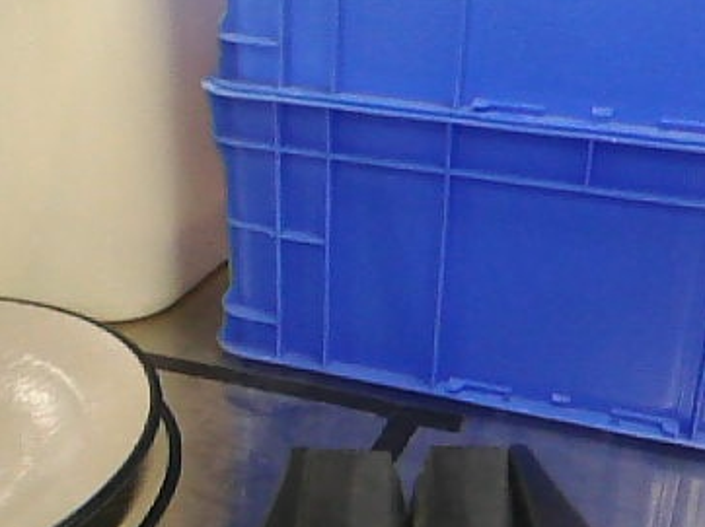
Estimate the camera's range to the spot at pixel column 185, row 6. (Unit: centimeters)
Roughly 54.1 centimeters

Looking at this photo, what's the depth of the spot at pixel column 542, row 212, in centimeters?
Roughly 47.6 centimeters

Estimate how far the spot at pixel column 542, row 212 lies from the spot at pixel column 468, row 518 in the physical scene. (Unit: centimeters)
Roughly 39.0 centimeters

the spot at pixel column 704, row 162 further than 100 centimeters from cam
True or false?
False

